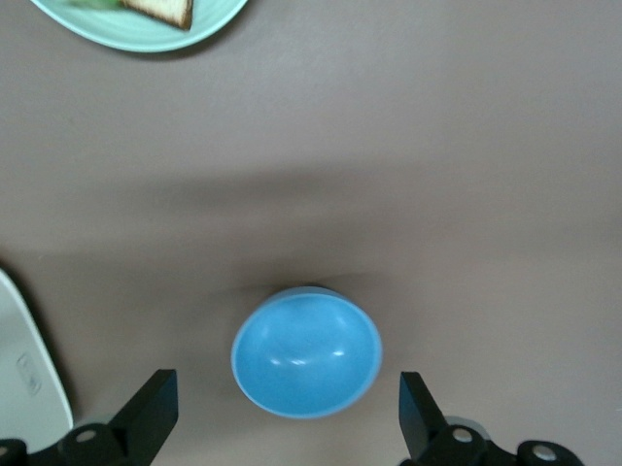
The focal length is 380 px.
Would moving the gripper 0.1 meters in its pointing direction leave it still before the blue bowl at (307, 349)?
Yes

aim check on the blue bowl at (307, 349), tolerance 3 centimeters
No

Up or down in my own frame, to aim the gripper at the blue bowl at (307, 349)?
Down

